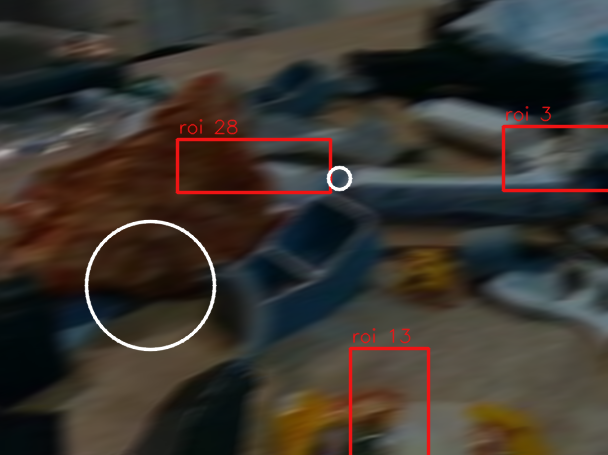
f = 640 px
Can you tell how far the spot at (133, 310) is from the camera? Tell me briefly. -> The spot at (133, 310) sits 321 mm from the camera.
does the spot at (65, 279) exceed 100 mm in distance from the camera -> yes
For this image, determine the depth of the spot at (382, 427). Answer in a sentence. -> The distance from the camera to the spot at (382, 427) is 195 mm.
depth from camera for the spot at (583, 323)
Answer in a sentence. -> The spot at (583, 323) lies at roughly 284 mm from the camera.
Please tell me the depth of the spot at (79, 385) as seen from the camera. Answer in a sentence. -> The spot at (79, 385) has a depth from the camera of 277 mm.
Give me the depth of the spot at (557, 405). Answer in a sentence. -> The distance between the lens and the spot at (557, 405) is 244 mm.
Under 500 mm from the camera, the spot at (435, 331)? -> yes
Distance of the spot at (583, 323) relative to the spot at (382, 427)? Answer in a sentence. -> The vector from the spot at (382, 427) to the spot at (583, 323) has a length of 139 mm.
